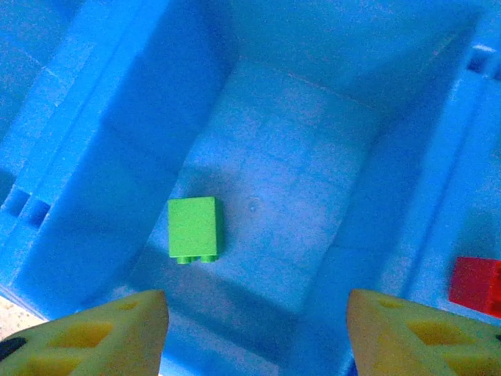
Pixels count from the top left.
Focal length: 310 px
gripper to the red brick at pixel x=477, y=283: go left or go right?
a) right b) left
a)
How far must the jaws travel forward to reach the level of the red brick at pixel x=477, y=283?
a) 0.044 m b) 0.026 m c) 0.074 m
c)
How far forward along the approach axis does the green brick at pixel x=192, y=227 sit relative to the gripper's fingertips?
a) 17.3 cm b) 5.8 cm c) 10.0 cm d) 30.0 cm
c)
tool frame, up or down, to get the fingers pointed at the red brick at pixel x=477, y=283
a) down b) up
a)
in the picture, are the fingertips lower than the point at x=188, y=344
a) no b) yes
a)
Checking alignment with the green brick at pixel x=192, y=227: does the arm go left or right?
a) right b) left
b)
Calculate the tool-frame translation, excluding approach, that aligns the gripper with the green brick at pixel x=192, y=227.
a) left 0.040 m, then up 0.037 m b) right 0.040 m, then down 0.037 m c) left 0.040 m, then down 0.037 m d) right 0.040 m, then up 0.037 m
c)
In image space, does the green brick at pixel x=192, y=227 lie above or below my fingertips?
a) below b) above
b)
